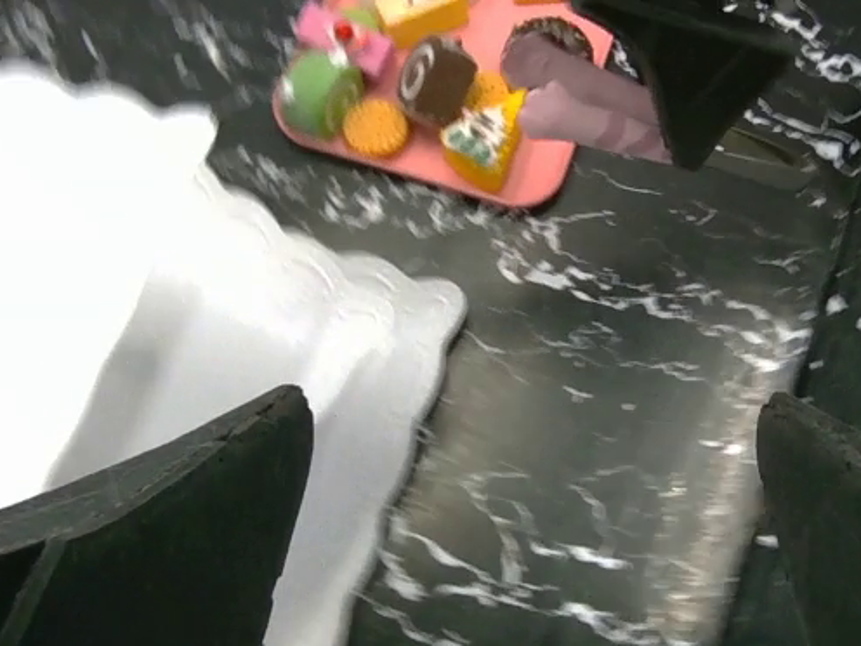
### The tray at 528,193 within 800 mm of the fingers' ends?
Yes.

